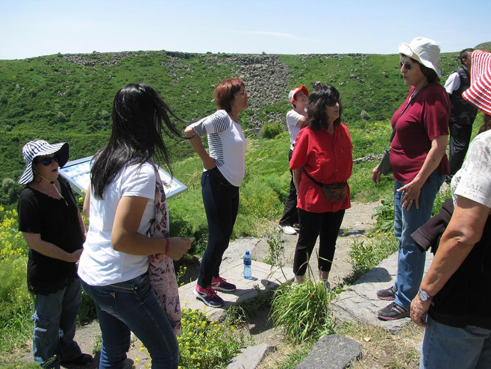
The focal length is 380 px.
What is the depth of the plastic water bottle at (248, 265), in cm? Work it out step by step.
Edge pixels: (246, 250), (248, 279)
Actual size ≈ 29.9 cm
Size in the image = sqrt((248 - 246)^2 + (279 - 250)^2) = 29 px
Depth = focal length * actual size / size in the image = 380 * 29.9 / 29 = 391.8 cm
